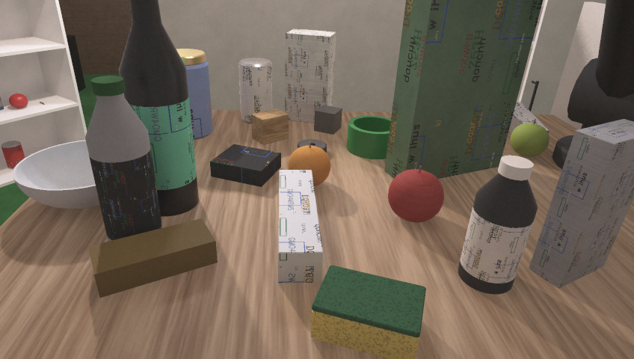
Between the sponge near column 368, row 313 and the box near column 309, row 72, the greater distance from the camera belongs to the box.
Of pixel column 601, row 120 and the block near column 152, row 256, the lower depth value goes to the block near column 152, row 256.
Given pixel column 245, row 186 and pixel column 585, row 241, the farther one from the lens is pixel column 245, row 186.
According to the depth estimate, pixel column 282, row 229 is 19.0 inches from the camera.
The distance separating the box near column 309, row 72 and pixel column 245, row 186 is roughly 12.6 inches.
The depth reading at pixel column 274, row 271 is 19.0 inches.
